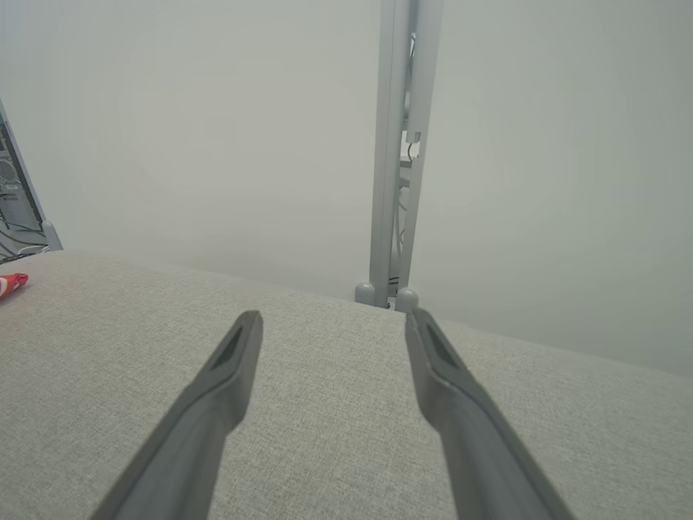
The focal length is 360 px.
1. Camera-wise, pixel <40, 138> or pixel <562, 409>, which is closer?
pixel <562, 409>
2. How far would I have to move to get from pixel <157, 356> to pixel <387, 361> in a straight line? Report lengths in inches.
~7.4 inches
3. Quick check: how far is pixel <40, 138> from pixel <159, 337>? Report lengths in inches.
~34.5 inches
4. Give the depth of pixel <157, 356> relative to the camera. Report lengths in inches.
~10.8 inches
